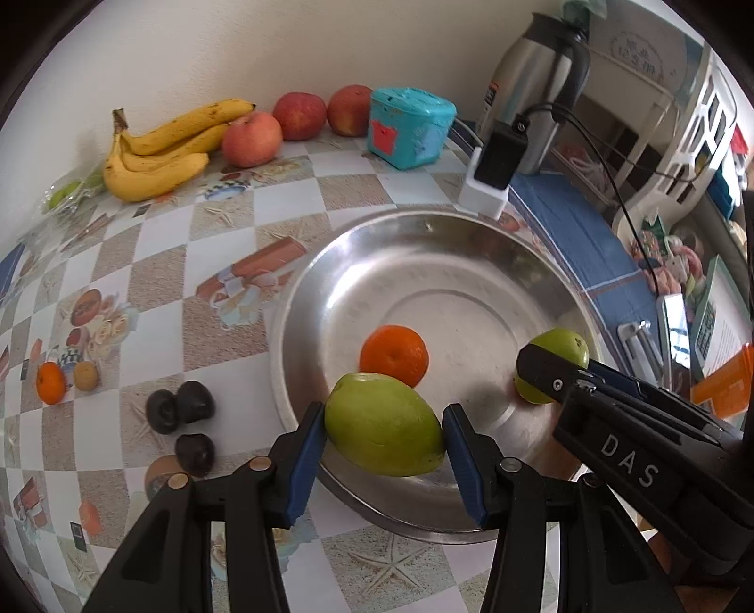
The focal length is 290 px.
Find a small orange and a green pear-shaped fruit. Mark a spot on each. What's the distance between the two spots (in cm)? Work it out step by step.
Small orange: at (394, 352), depth ≈ 15.7 cm
Green pear-shaped fruit: at (381, 424), depth ≈ 9.9 cm
Gap in the image plane ≈ 2.3 cm
Depth gap = 15.7 − 9.9 = 5.8 cm
Straight-line distance = √(gap in the image plane² + depth gap²) = √(2.3² + 5.8²) = 6.2 cm
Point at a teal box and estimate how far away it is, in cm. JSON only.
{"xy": [409, 122], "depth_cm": 23.9}
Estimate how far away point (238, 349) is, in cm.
17.9
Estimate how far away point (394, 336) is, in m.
0.161
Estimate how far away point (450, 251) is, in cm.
23.2
